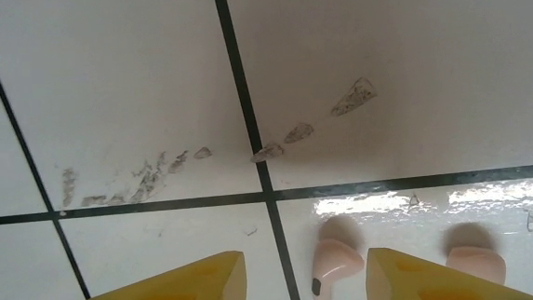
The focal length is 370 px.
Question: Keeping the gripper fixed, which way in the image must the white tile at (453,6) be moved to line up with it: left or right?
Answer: left

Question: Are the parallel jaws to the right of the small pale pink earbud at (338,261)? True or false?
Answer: false

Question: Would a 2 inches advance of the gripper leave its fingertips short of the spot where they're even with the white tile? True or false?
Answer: false

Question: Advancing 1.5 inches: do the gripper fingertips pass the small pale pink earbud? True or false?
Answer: true

